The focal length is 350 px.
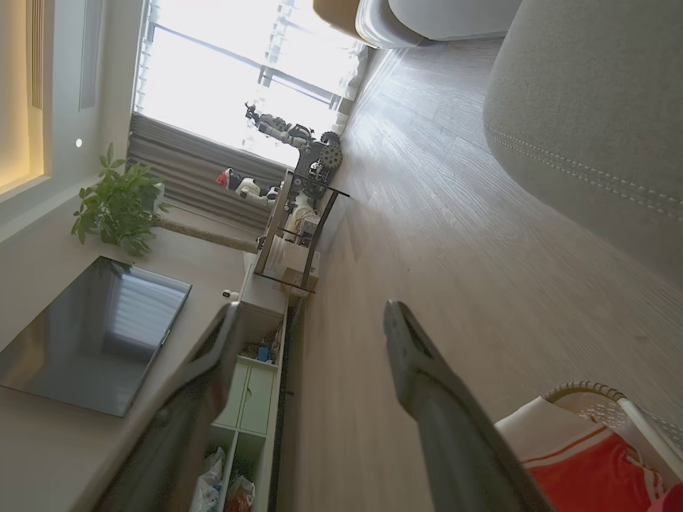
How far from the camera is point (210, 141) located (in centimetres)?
377.5

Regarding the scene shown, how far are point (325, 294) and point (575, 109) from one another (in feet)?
6.70

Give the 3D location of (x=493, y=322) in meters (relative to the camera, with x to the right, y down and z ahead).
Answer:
(0.324, 0.143, 0.793)

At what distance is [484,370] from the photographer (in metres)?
0.77

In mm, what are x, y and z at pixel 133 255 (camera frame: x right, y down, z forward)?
(-1879, -1, 3046)

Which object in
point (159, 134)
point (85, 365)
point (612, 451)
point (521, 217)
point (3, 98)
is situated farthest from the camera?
point (159, 134)

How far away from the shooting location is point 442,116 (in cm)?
141.5

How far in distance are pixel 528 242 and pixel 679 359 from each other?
349 millimetres

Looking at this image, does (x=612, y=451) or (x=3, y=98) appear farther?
(x=3, y=98)

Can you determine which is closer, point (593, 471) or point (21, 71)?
point (593, 471)

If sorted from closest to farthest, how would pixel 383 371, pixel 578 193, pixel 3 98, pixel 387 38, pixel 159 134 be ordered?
pixel 578 193
pixel 383 371
pixel 387 38
pixel 3 98
pixel 159 134

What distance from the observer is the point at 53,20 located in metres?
2.60

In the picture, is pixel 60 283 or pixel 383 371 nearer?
pixel 383 371

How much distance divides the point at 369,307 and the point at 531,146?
3.895 feet

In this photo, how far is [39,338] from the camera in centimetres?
199.0

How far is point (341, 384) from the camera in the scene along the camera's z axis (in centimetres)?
152.3

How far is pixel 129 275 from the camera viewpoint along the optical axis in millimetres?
2672

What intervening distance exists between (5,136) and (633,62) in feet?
12.67

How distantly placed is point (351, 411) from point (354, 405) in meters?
0.03

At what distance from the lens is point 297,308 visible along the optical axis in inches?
118.46

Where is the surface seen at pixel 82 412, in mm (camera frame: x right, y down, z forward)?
(-1455, 887, 1856)

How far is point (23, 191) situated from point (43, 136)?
0.52 metres

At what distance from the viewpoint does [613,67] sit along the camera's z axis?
10.76 inches
